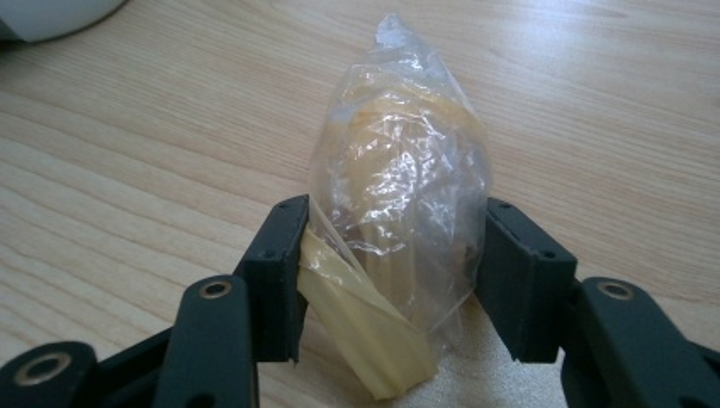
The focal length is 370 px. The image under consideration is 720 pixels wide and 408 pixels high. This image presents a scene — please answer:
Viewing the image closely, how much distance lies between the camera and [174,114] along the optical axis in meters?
0.15

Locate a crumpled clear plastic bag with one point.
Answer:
(405,179)

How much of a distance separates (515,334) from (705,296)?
0.08 meters

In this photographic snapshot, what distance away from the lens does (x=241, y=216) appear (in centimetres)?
12.5

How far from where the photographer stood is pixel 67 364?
50mm

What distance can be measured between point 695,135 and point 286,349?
0.17 metres

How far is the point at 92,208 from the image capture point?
0.13 m

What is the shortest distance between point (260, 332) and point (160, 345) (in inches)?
0.65

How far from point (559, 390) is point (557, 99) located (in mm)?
110

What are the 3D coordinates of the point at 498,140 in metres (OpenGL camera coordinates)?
(0.053, 0.024, -0.140)

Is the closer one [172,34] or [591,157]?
[591,157]

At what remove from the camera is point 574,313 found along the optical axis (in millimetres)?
66

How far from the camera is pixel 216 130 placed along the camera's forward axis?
147mm

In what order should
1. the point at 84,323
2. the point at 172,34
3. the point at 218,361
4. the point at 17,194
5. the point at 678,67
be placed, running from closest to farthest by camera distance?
the point at 218,361 < the point at 84,323 < the point at 17,194 < the point at 678,67 < the point at 172,34

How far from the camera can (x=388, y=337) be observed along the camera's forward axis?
2.79 inches

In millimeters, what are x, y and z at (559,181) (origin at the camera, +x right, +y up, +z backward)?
(70, 8, -129)

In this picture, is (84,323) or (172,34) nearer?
(84,323)

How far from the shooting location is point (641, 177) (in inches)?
5.09
